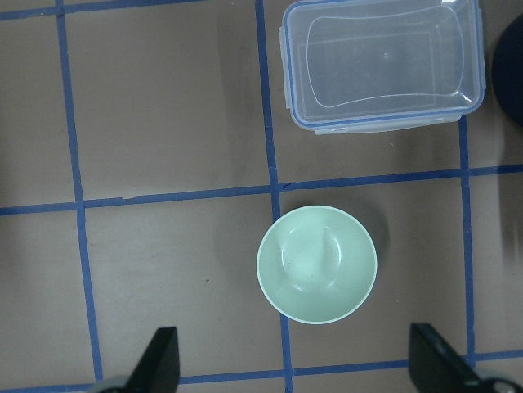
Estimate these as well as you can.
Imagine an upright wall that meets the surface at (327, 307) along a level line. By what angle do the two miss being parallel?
about 24 deg
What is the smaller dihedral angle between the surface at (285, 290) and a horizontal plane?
about 61 deg
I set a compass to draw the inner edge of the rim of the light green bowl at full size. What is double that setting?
about 12.6 centimetres
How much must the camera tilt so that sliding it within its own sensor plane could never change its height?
about 5 deg
